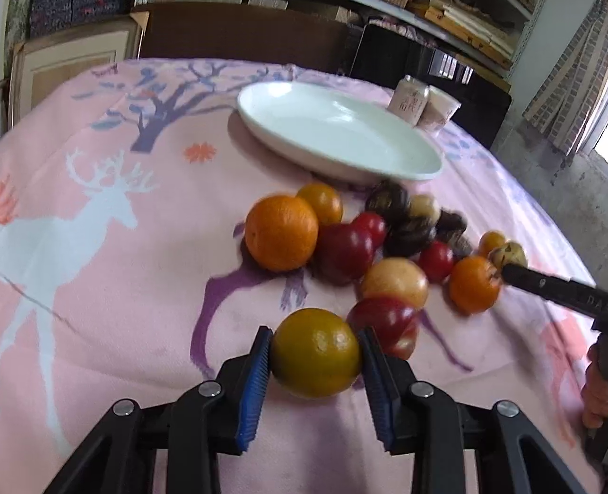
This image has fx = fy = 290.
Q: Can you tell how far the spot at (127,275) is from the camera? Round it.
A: The spot at (127,275) is at a depth of 0.15 meters.
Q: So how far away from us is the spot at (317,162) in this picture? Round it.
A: Seen from the camera, the spot at (317,162) lies at a depth of 0.24 meters.
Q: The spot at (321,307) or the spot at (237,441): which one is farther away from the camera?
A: Given the spot at (321,307) and the spot at (237,441), the farther one from the lens is the spot at (321,307).
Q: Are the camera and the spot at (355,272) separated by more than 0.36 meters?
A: no
